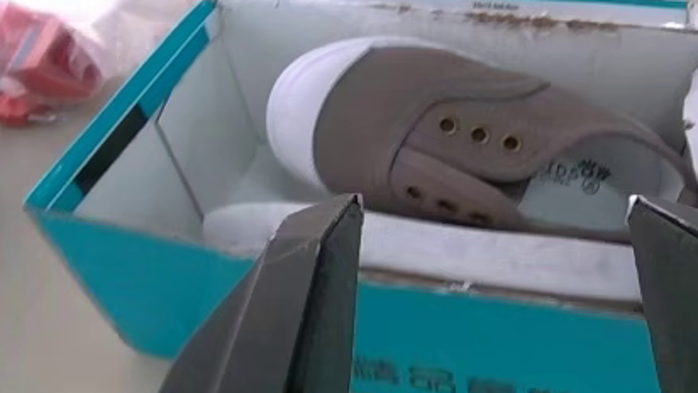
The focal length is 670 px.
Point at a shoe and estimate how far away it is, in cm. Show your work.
Pixel: (426, 129)
Endpoints: (464, 224), (499, 69)
Size in the image = √((499 - 464)² + (224 - 69)²) = 159 px
True size ≈ 6.3 cm
Distance = focal length × true size / size in the image = 670 × 6.3 / 159 = 26.5 cm
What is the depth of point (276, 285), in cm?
7.0
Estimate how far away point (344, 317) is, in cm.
8.1
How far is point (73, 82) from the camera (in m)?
0.357
